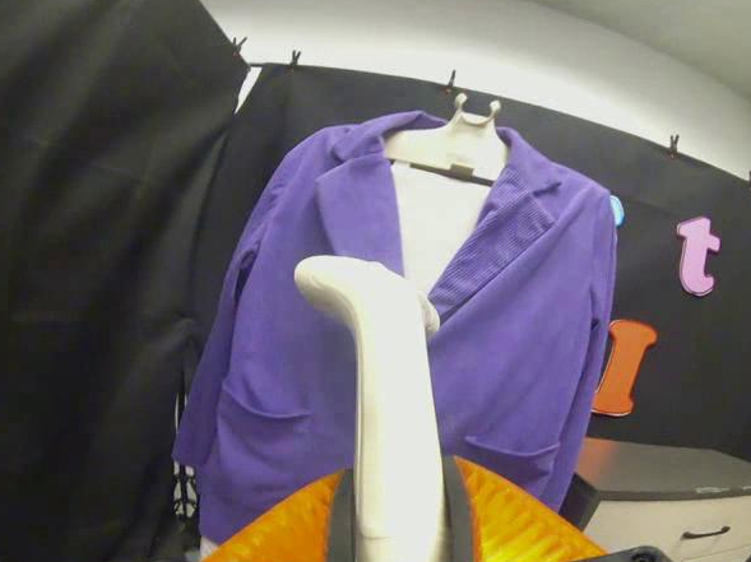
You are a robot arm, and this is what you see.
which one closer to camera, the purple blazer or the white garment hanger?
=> The purple blazer.
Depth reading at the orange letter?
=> 1.088 metres.
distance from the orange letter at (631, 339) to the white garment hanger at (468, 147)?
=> 0.897 metres.
